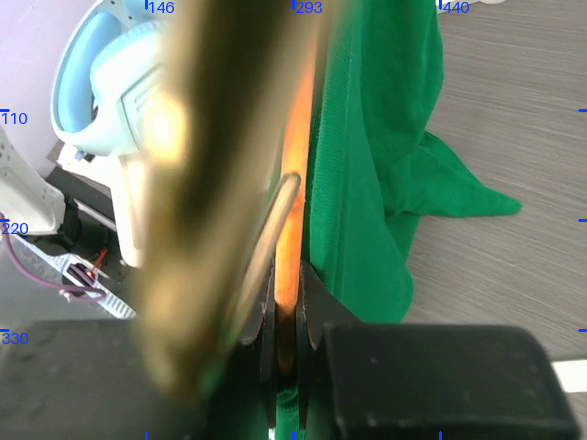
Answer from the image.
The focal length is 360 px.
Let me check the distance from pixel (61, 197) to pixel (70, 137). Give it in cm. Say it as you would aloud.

Twenty-six centimetres.

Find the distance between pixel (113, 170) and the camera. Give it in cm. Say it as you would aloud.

Thirty-six centimetres.

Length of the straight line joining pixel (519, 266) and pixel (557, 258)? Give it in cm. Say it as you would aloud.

Four centimetres.

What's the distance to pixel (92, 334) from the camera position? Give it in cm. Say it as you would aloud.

Three centimetres.

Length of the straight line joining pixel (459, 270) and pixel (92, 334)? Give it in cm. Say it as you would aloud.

Forty-nine centimetres.

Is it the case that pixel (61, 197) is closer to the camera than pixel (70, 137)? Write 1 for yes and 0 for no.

0

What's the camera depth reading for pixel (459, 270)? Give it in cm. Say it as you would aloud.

Forty-six centimetres.

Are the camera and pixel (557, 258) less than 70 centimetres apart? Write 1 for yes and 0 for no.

1

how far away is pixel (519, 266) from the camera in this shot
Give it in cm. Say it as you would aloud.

Forty-four centimetres.

